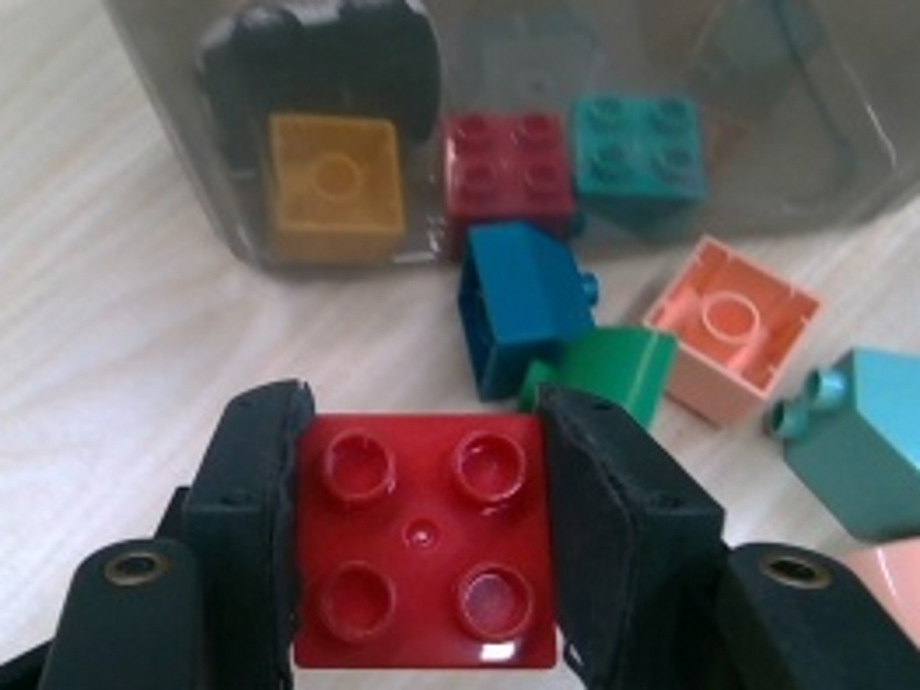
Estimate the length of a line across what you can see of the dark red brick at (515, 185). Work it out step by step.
Physical span ≈ 2.9 cm
Opposite edges: (446, 185), (571, 185)
Span in the image = 571 - 446 = 125 px
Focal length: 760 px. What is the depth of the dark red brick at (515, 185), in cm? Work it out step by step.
Distance from the camera = focal length * physical span / span in the image = 760 * 2.9 / 125 = 17.6 cm
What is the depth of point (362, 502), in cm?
9.6
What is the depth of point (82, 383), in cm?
20.3
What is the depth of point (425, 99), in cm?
14.5
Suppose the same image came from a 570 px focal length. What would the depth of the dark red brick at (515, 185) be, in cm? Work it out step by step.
Distance from the camera = focal length * physical span / span in the image = 570 * 2.9 / 125 = 13.2 cm
